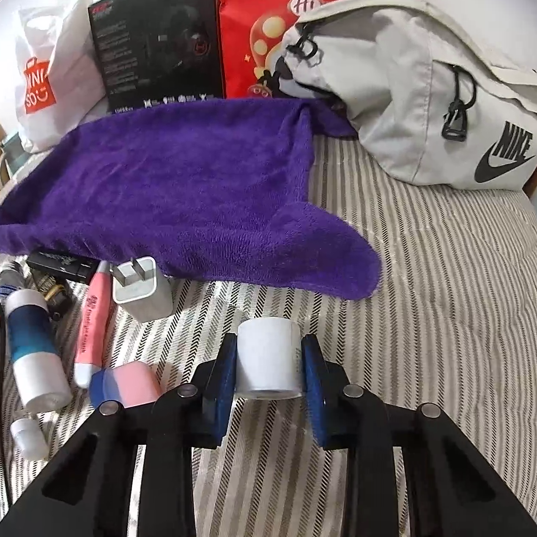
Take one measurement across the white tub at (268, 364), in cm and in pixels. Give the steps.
Real size ≈ 2.6 cm
Opposite edges: (236, 358), (302, 358)
Size in pixels = 302 − 236 = 66 px
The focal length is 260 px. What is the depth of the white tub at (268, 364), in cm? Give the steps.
Distance from the camera = focal length × real size / size in pixels = 260 × 2.6 / 66 = 10.2 cm
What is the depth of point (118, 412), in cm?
6.1
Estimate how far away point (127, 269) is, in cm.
12.9
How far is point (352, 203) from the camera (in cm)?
19.3
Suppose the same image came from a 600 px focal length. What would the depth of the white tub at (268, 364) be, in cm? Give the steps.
Distance from the camera = focal length × real size / size in pixels = 600 × 2.6 / 66 = 23.6 cm
